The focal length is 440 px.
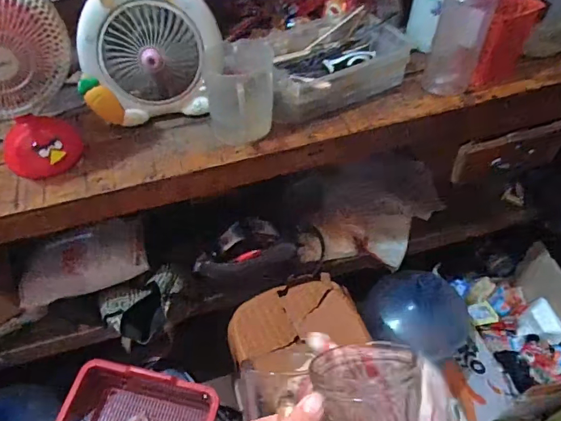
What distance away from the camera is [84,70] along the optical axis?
79.4cm

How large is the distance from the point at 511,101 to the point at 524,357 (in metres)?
0.70

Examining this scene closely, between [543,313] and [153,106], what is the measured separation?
1.26 m

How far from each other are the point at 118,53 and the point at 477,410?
130.9 centimetres

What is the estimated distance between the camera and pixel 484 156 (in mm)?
1196

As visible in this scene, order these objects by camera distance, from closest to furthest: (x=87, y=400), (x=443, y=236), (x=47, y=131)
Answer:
(x=47, y=131), (x=87, y=400), (x=443, y=236)

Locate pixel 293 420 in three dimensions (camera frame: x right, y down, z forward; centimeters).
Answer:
(0.8, 13.2, 27.2)

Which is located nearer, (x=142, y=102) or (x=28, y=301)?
(x=142, y=102)

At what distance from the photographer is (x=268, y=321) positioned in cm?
100.3

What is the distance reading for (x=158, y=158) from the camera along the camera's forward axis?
0.82m

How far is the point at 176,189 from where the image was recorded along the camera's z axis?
0.79 meters

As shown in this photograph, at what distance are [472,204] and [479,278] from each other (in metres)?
0.37

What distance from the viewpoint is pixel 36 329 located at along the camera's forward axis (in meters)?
1.03

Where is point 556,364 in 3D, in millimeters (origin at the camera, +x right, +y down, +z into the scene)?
(784, 443, 1291)

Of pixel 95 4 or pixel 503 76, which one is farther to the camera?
pixel 503 76

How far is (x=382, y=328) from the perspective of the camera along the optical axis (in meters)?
1.19

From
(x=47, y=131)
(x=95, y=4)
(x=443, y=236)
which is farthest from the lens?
(x=443, y=236)

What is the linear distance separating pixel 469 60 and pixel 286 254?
1.826 ft

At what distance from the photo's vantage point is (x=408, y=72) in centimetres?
97.1

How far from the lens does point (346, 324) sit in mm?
1004

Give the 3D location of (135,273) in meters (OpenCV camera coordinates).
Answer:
(-0.341, 0.148, 1.005)

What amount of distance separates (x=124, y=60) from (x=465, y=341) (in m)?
1.14

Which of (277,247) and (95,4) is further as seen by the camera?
(277,247)
